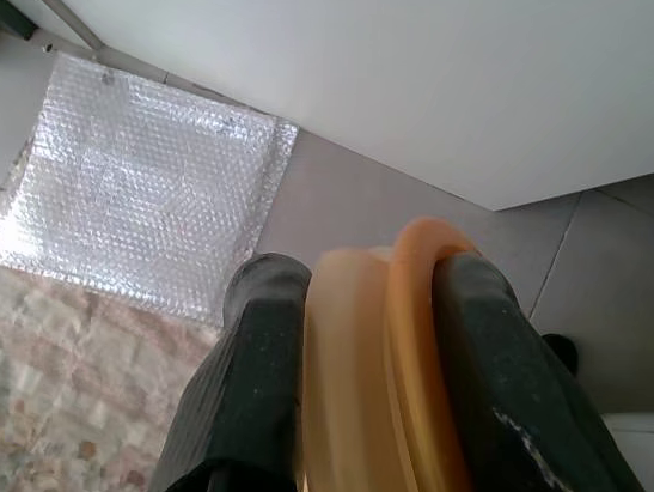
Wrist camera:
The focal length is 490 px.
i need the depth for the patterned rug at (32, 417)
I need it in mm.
roughly 630 mm
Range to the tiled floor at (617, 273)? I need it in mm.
roughly 661 mm
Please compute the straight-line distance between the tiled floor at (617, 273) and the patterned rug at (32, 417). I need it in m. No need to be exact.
roughly 0.81 m
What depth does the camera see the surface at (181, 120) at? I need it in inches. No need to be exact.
roughly 25 in
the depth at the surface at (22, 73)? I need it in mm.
roughly 635 mm
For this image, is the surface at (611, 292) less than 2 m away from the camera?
yep
